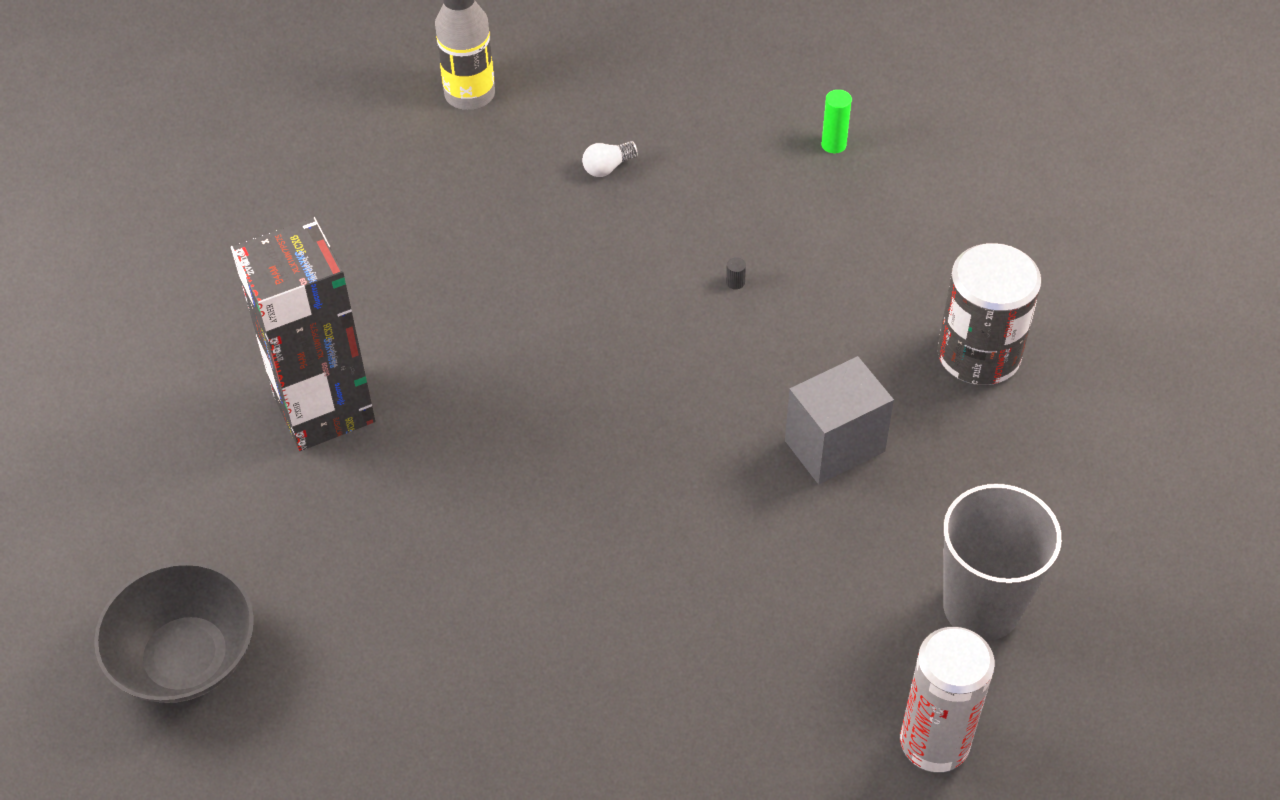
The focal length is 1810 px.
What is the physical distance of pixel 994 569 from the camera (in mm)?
1456

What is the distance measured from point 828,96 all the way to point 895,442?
0.366 metres

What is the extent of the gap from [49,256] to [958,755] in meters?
0.945

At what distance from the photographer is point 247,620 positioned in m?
1.414

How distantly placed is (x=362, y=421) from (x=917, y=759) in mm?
550

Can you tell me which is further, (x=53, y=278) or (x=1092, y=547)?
(x=53, y=278)

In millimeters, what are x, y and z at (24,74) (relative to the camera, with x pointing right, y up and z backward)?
(-623, 329, -1835)

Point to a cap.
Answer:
(735,273)

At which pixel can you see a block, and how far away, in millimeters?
(838, 419), 1473 millimeters

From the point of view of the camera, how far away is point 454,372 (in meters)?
1.600

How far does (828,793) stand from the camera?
135.6 centimetres

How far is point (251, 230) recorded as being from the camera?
1.704 m

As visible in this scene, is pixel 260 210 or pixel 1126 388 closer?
pixel 1126 388

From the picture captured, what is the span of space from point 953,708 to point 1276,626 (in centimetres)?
32.7

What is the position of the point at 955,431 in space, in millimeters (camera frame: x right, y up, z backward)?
(271, -27, -1555)

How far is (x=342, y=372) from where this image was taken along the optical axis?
1498 mm

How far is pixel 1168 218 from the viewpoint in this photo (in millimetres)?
1700

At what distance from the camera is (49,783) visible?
53.85 inches

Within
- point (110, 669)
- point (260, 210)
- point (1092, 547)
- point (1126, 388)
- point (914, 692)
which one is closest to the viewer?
point (914, 692)
